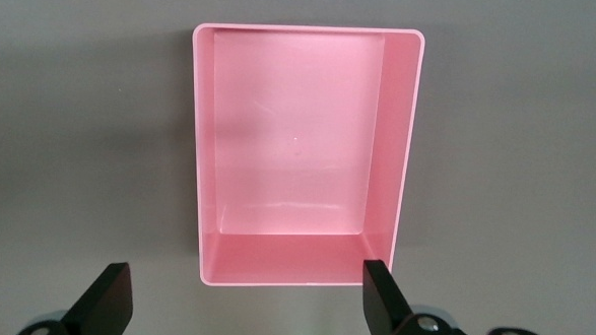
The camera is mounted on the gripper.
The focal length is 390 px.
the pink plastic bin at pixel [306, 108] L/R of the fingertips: right
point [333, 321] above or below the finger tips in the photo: below
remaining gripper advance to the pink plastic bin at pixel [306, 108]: 37 cm
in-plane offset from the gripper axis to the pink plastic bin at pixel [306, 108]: right: 6 cm, then up: 4 cm
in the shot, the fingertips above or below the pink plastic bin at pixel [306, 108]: below
